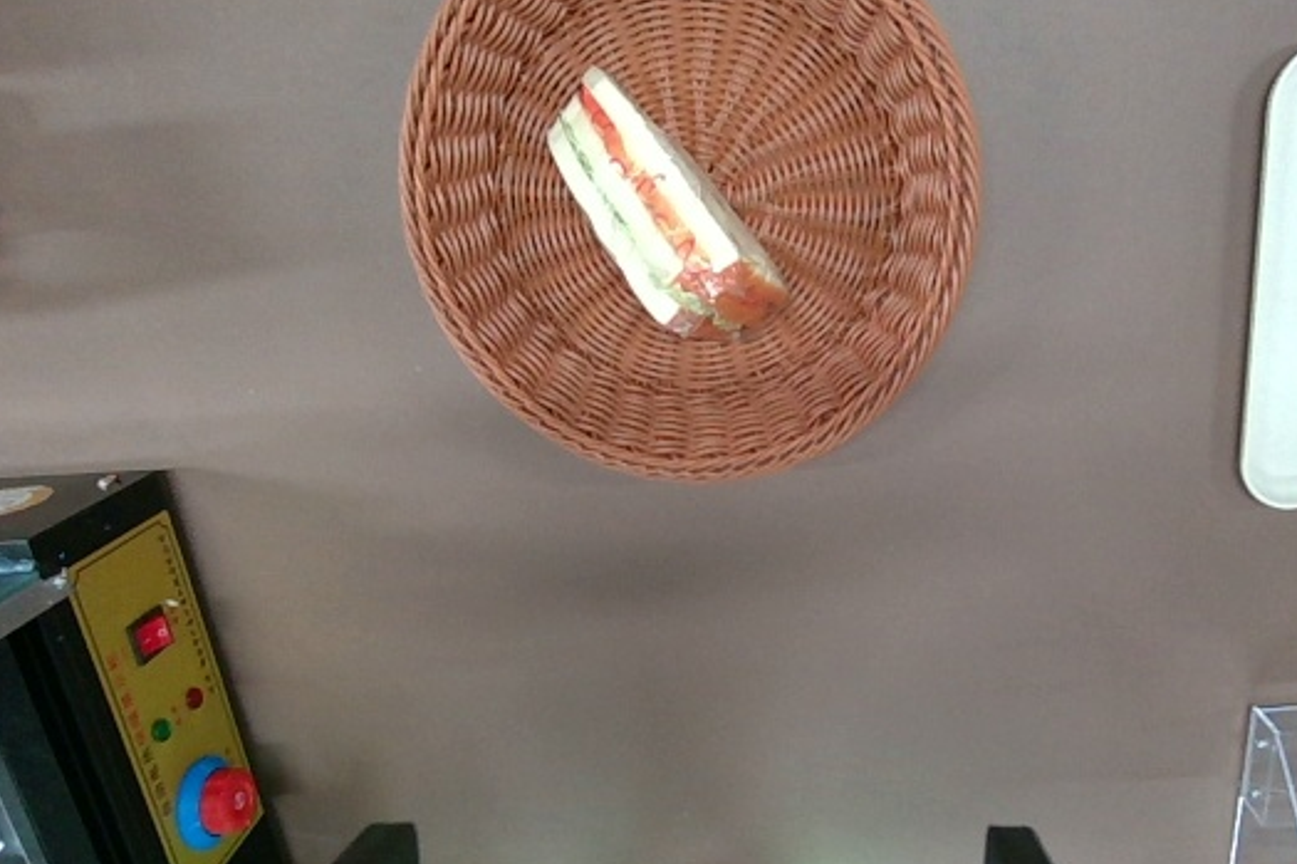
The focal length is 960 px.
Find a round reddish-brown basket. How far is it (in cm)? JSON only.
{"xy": [778, 48], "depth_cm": 49.8}
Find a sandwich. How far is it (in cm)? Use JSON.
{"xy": [689, 258], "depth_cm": 42.9}
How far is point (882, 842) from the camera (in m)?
0.705
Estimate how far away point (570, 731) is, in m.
0.669
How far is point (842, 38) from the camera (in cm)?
49.5
